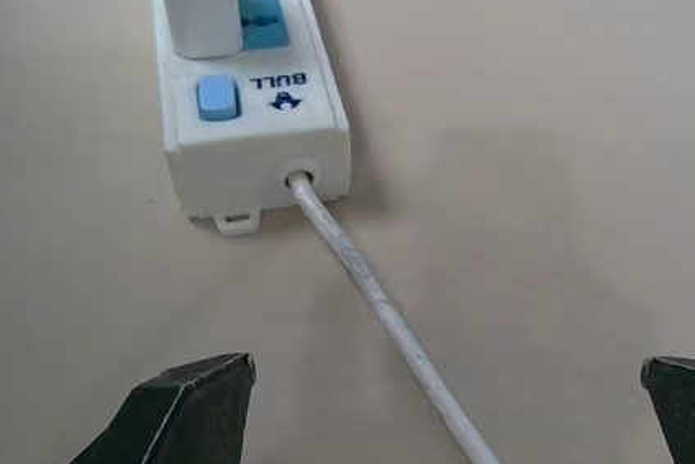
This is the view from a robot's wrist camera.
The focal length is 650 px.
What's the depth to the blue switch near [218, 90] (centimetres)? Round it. Approx. 21 centimetres
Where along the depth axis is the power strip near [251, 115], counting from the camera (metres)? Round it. Approx. 0.21 metres
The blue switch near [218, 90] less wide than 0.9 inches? Yes
